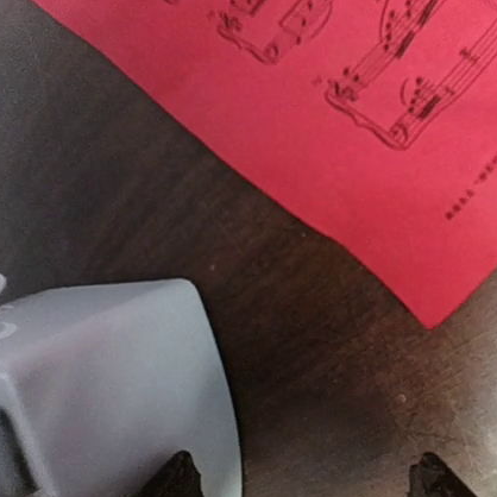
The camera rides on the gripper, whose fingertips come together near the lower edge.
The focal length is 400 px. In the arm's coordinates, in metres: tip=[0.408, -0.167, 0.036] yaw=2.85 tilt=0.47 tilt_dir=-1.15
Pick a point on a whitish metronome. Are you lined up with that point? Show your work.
Whitish metronome: at (88, 381)
Going straight down, the gripper lands at: (328, 436)
Error right in the picture ≈ -0.042 m
Error up in the picture ≈ 0.029 m
Picture right, in the arm's axes = (cos(yaw), sin(yaw)) = (cos(2.85), sin(2.85)) = (-0.958, 0.287)
Picture up, in the arm's axes = (-sin(yaw), cos(yaw)) = (-0.287, -0.958)
Move = error right × picture right + error up × picture up = -0.042 × (-0.958, 0.287) + 0.029 × (-0.287, -0.958) = (0.032, -0.040) m
Goal = tip + move = (0.408, -0.167) + (0.032, -0.040) = (0.440, -0.207) m
Length of the move = √(0.032² + (-0.040)²) = 0.051 m
Lined up (within 0.02 m)? 0.051 ≥ 0.02, so no
